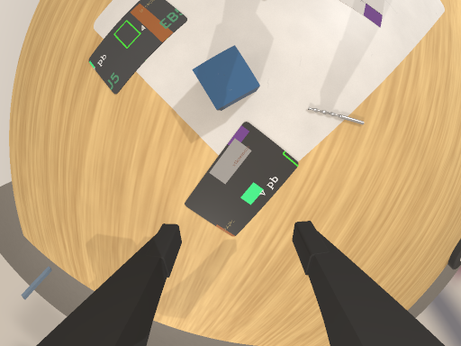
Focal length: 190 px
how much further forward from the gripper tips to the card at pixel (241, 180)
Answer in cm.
The card at pixel (241, 180): 5.6 cm.

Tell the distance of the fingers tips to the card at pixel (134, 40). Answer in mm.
The card at pixel (134, 40) is 164 mm away.

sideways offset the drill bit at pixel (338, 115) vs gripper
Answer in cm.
Approximately 7.9 cm right.

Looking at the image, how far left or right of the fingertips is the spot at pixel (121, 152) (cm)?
Estimate: 10.0 cm left.

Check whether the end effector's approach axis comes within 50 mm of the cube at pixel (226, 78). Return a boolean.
false

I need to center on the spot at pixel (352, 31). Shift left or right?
For the spot at pixel (352, 31), it's right.

